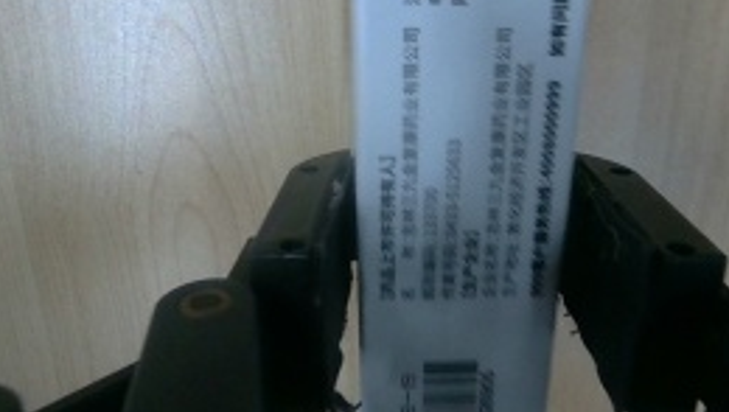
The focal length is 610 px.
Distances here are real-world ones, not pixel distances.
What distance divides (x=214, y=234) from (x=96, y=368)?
60 millimetres

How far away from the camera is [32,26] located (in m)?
0.158

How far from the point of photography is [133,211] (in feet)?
0.585

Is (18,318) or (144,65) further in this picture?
(18,318)

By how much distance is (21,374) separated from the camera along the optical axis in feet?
0.647

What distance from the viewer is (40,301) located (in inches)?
7.40

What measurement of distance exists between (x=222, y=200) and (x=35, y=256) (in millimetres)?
57

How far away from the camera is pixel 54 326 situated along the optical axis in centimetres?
19.1

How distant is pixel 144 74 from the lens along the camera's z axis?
6.45 inches

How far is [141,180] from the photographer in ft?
0.574

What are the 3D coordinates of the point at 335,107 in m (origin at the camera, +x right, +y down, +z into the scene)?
(-0.008, -0.027, 0.169)

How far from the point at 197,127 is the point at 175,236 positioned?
0.034 m

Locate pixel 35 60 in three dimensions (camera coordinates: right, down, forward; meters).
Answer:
(-0.086, -0.038, 0.162)

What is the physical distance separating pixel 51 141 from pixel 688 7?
7.06 inches

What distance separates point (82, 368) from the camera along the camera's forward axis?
0.647 ft

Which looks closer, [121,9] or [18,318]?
[121,9]
